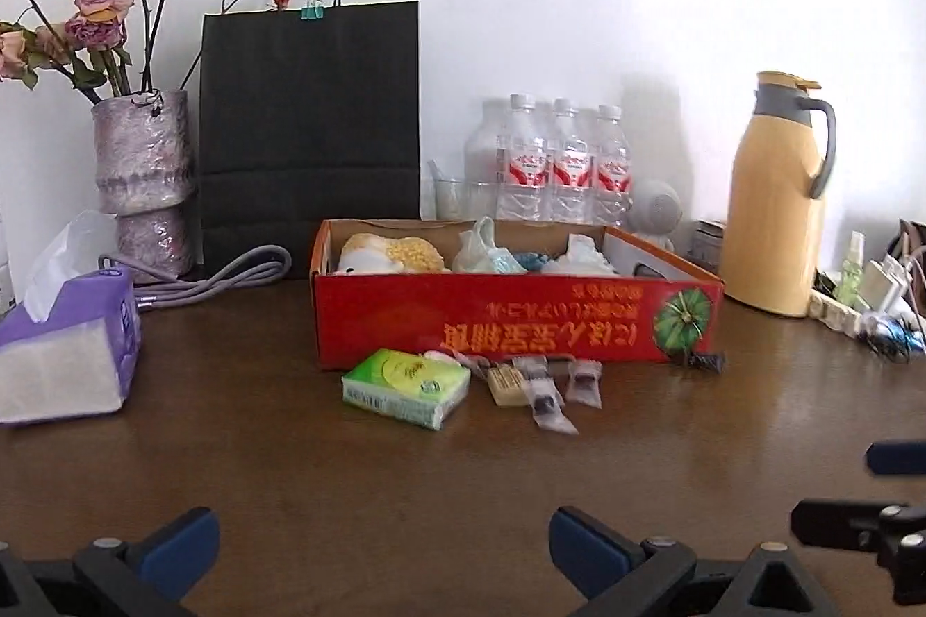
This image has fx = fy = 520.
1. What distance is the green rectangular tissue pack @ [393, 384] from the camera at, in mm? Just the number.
304
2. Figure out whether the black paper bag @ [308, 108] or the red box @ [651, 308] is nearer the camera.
red box
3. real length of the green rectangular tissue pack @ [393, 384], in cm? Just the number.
6.8
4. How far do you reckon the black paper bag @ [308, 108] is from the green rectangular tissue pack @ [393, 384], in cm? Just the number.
37.6
